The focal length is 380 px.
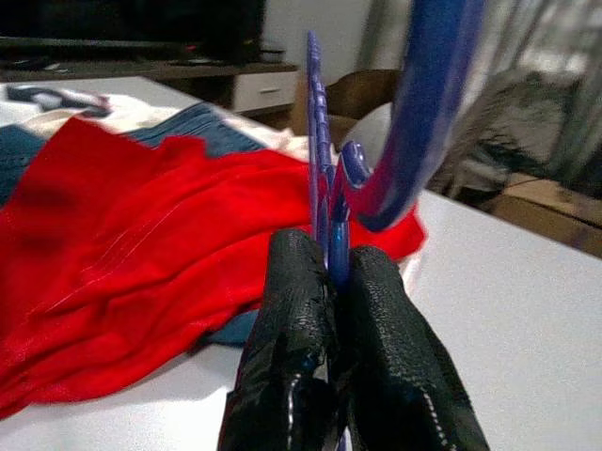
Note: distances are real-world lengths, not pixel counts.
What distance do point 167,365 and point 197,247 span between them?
9.1cm

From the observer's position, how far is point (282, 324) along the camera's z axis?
0.204ft

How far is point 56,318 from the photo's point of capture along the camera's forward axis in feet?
0.864

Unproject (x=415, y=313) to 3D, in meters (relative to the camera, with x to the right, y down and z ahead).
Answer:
(0.021, 0.017, 0.071)

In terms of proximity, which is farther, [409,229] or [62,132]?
[409,229]

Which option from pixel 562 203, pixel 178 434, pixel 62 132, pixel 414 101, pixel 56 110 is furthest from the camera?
pixel 562 203

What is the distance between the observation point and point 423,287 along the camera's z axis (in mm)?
442

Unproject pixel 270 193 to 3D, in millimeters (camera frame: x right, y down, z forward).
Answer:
(-29, -28, 367)

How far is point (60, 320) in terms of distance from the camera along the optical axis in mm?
262

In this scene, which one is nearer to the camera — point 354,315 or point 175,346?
point 354,315

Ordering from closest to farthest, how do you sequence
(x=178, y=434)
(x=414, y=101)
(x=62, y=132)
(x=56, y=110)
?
1. (x=414, y=101)
2. (x=178, y=434)
3. (x=62, y=132)
4. (x=56, y=110)

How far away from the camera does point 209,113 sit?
0.474 meters

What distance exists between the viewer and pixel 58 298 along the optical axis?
0.886 feet

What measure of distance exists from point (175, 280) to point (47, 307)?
0.283 ft

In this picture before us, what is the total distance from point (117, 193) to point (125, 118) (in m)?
0.190

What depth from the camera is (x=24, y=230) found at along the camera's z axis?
29.5 cm

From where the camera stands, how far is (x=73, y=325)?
0.858 ft

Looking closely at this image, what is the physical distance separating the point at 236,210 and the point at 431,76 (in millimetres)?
283

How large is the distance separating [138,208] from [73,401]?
15.1 centimetres

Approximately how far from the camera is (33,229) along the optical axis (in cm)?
29.8

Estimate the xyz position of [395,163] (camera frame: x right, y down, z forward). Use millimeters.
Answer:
(14, -9, 56)

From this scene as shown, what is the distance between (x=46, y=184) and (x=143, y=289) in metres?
0.127

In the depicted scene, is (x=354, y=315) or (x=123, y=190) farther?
(x=123, y=190)
